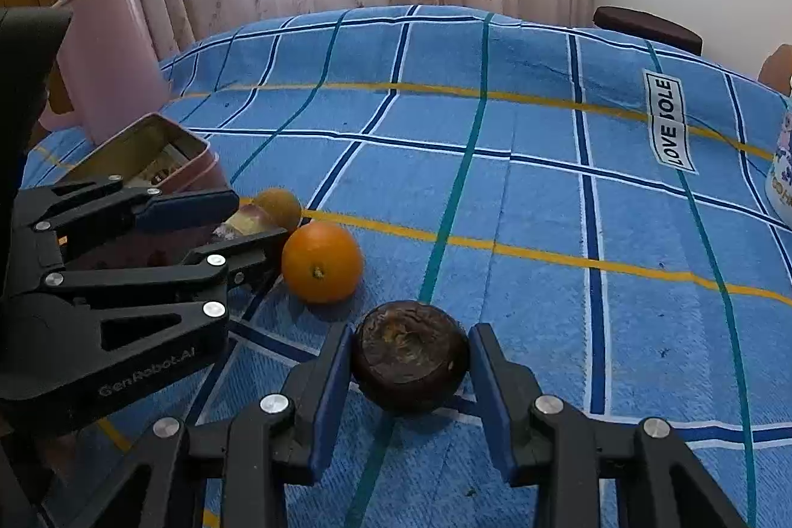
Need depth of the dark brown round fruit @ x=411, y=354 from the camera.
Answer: 11.0 cm
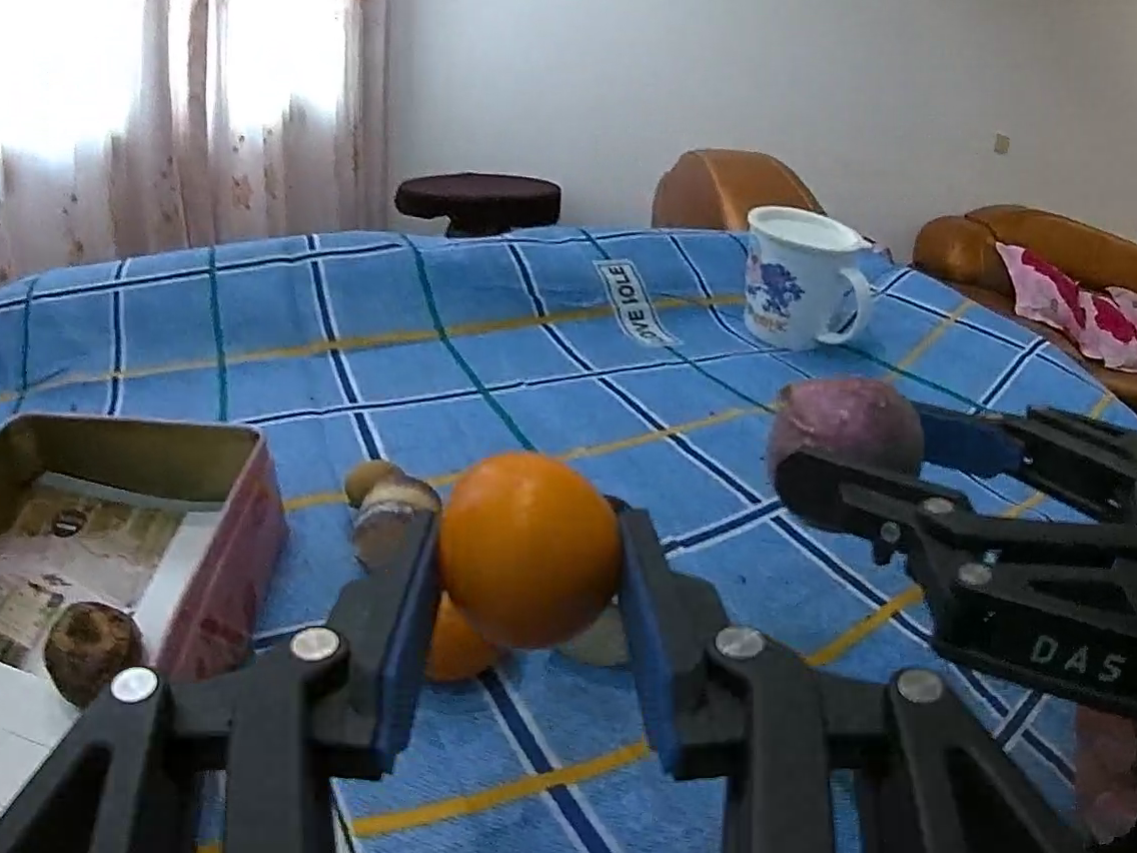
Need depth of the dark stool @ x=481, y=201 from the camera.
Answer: 204.0 cm
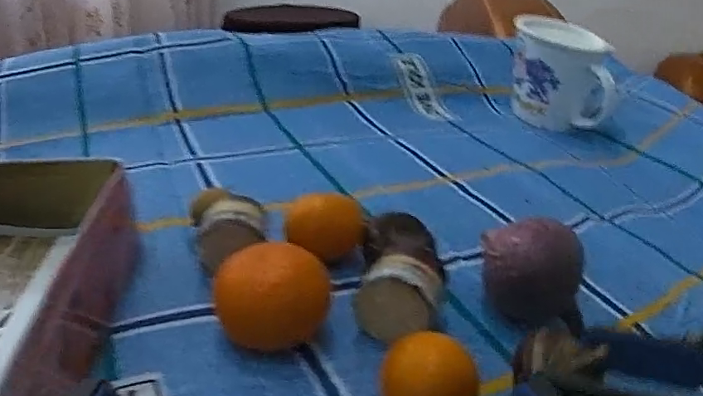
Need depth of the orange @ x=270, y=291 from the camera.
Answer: 18.7 cm
